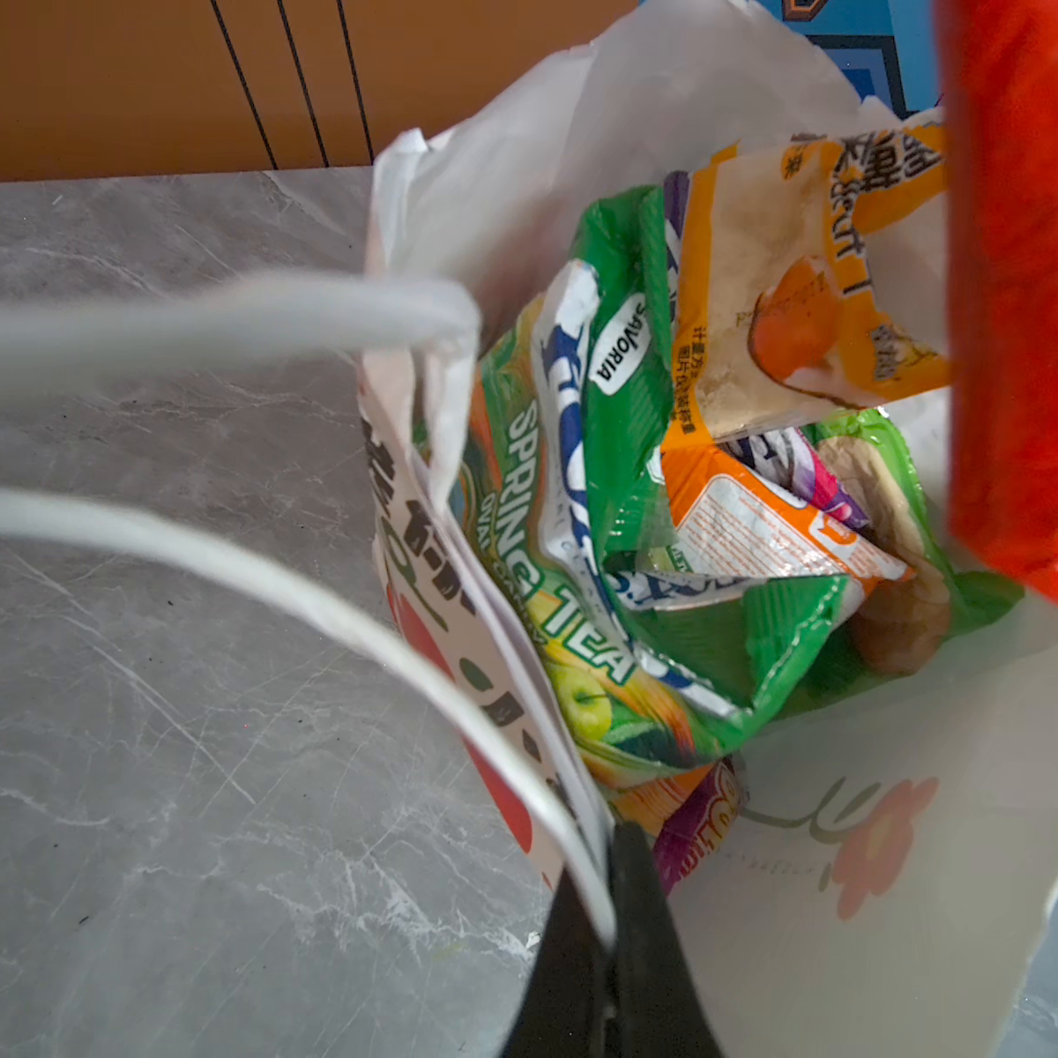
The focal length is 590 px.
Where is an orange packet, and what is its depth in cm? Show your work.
Position in the image: (792, 302)
Endpoints: (803, 138), (806, 422)
Span in the image = sqrt((806 - 803)**2 + (422 - 138)**2) = 284 px
Real span ~ 6.1 cm
Distance from the camera = focal length * real span / span in the image = 590 * 6.1 / 284 = 12.7 cm
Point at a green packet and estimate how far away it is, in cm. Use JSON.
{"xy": [562, 512], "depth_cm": 13.4}
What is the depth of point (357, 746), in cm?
32.3
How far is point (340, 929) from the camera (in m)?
0.294
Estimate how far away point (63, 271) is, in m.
0.388
